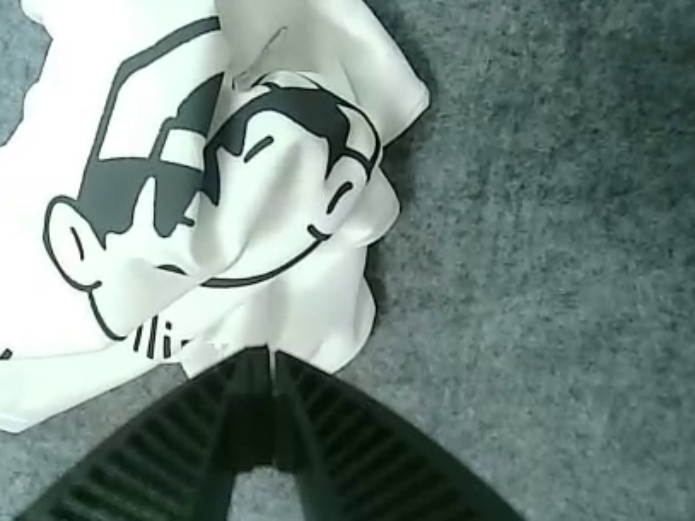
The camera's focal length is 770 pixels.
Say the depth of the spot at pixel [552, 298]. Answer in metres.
I'd say 0.261 metres.

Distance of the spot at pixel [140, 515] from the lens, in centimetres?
Roughly 8.9 centimetres.

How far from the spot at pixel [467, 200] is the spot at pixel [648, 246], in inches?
Looks like 2.3 inches.

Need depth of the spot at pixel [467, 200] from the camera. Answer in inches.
The spot at pixel [467, 200] sits about 10.4 inches away.

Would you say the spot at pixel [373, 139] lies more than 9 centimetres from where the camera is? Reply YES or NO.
YES

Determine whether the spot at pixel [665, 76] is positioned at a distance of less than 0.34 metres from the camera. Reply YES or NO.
YES

